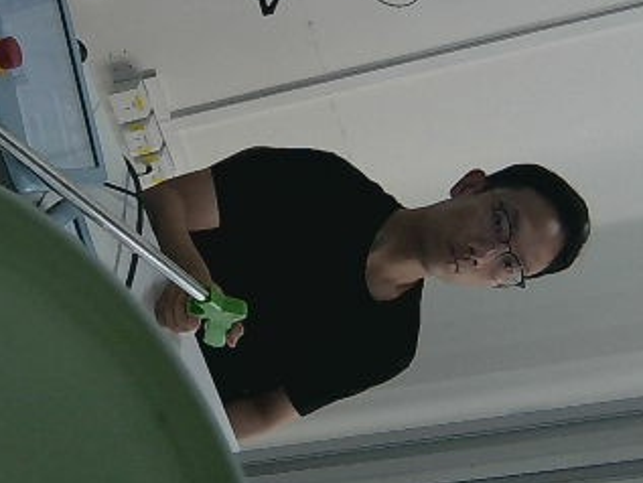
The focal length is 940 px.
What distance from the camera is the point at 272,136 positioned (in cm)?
256.8

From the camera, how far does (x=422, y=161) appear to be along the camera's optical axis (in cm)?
259.5

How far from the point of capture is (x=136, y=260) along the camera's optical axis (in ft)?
3.664

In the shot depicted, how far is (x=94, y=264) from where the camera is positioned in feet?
0.573

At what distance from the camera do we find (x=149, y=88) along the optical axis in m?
2.479

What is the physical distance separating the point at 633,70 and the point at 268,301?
1.354 meters

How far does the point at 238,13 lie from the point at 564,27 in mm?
823

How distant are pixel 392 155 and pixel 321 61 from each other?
0.326 metres

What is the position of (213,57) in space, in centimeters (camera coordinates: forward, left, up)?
(246.6, 28.3, 48.7)

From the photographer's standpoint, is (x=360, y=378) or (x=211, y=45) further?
(x=211, y=45)

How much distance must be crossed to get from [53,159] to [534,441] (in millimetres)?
608

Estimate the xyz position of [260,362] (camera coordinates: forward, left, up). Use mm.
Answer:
(1630, 105, -205)

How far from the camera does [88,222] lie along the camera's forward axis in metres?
1.011

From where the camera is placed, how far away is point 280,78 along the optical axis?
2492 mm

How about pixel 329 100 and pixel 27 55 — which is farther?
pixel 329 100

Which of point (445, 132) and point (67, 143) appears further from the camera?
point (445, 132)

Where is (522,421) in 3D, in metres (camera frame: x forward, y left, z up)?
(0.462, -0.092, -0.083)

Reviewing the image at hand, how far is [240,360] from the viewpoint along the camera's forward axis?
1626 mm

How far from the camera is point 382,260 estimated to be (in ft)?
5.303

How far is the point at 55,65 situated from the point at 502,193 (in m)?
0.829

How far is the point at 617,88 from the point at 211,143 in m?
1.063

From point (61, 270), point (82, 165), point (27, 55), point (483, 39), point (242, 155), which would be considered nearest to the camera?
point (61, 270)

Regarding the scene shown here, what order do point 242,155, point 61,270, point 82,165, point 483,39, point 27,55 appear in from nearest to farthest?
point 61,270
point 27,55
point 82,165
point 242,155
point 483,39
